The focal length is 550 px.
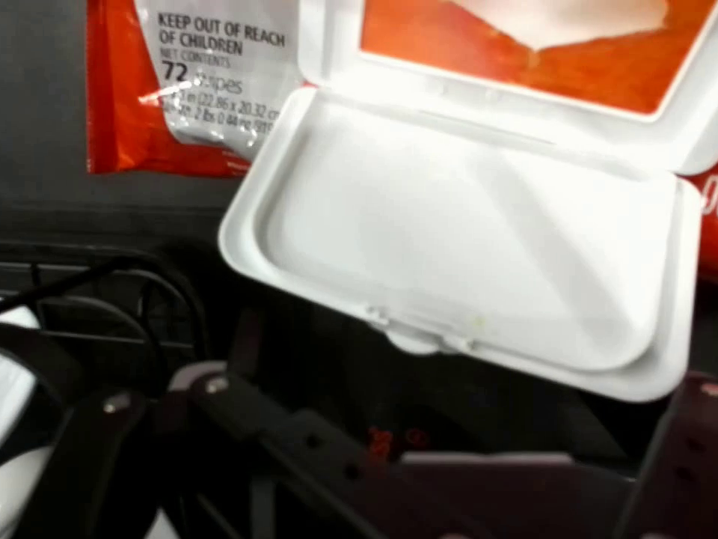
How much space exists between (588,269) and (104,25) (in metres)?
0.165

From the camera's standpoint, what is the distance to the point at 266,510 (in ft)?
0.312

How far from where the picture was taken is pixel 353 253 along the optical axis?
15.0 centimetres

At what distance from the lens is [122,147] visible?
0.194m

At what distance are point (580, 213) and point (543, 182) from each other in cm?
1.2

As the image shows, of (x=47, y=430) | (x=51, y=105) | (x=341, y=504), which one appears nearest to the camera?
(x=341, y=504)

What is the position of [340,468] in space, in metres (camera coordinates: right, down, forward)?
(-0.003, 0.031, 0.085)

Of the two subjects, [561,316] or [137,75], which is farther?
[137,75]

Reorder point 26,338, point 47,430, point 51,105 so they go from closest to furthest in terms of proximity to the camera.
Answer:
point 26,338, point 47,430, point 51,105

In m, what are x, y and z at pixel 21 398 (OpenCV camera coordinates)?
(-0.121, 0.046, 0.188)

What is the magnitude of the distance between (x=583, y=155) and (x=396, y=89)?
0.050 metres

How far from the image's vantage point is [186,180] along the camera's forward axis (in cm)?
23.1

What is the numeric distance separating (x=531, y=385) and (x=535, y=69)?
0.140 meters

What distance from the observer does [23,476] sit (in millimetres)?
156

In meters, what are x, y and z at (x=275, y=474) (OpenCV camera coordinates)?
(-0.014, 0.034, 0.089)

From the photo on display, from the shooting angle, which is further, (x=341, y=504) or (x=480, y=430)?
(x=480, y=430)

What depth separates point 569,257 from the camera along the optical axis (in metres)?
0.145

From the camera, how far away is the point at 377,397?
250 millimetres

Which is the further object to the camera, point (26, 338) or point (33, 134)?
point (33, 134)

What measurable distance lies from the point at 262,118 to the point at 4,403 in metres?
0.141

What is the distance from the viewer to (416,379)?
0.243m

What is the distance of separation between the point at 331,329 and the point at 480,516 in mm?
162

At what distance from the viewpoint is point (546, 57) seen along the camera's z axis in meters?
0.132
